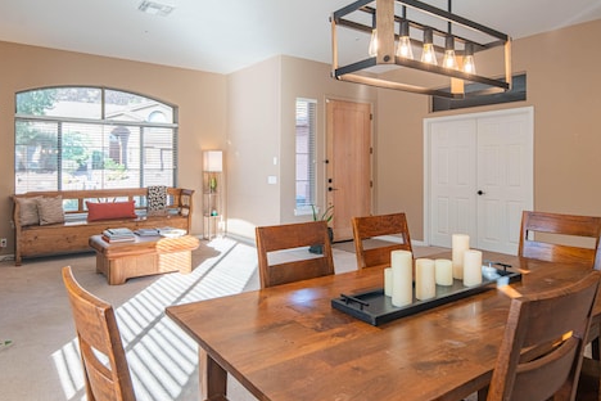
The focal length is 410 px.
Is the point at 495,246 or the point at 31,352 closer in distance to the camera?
the point at 31,352

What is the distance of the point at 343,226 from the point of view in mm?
6807

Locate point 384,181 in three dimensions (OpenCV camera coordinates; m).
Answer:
(1.41, -0.32, 7.08)

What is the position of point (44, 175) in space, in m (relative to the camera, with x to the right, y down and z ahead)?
(-3.64, -0.36, 5.73)

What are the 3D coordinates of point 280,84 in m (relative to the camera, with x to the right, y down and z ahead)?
(-0.30, -1.70, 5.99)

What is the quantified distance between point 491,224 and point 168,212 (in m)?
4.72

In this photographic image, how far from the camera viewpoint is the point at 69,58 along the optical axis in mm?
5775

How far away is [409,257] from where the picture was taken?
1439 millimetres

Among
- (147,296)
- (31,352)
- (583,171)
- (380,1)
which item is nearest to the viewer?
(380,1)

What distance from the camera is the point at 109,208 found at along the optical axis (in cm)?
576

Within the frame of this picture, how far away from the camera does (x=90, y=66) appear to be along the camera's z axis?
5957 mm

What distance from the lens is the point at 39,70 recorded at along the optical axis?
18.1ft

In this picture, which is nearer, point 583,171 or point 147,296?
point 147,296

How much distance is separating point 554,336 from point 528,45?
5343mm

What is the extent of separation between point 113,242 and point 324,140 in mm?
3473

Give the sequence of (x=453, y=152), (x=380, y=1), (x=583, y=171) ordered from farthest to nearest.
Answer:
(x=453, y=152) → (x=583, y=171) → (x=380, y=1)

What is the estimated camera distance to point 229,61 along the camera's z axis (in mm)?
6469

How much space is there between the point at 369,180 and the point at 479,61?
2458mm

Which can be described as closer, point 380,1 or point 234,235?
point 380,1

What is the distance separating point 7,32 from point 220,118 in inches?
128

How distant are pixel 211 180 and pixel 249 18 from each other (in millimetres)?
2932

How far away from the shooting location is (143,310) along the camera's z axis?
345cm

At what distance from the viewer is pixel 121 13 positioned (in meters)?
4.62
